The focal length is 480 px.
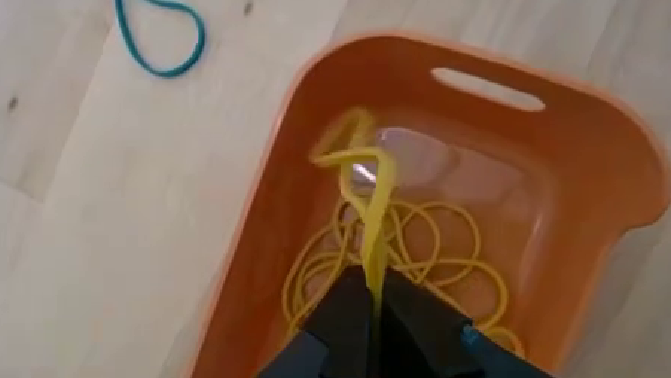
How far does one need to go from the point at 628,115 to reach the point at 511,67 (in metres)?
0.031

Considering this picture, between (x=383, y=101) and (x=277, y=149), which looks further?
(x=383, y=101)

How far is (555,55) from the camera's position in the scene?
0.182 m

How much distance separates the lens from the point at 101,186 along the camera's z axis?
0.208m

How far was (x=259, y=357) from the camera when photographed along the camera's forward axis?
18.5 centimetres

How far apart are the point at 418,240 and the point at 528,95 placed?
0.213 feet

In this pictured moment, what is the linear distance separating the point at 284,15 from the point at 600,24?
11.9 centimetres

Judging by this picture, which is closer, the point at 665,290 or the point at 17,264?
the point at 665,290

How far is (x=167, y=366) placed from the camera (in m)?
0.202

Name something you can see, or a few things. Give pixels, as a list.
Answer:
- yellow rubber band (365, 213)

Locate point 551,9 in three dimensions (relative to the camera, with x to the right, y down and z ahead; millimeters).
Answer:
(80, -66, 183)

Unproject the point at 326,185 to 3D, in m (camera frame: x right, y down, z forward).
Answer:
(-0.004, -0.001, 0.186)

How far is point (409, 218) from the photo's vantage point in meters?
0.183

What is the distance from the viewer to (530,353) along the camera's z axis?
0.534 ft

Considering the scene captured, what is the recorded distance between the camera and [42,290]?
212mm

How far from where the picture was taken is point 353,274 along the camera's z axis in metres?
0.099

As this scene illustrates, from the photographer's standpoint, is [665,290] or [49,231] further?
[49,231]
